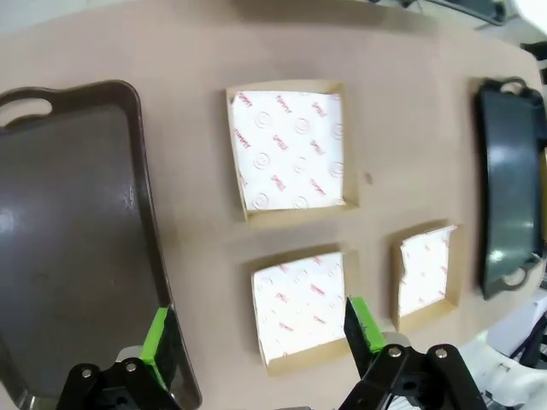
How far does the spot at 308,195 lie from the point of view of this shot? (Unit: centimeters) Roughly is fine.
35 cm or so.
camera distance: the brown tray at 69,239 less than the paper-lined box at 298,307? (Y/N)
Y
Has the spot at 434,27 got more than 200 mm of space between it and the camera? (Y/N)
Y
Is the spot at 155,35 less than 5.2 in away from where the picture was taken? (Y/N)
N
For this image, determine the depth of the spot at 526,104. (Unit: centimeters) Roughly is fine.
It's roughly 47 cm from the lens.
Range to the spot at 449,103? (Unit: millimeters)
Roughly 400 mm.
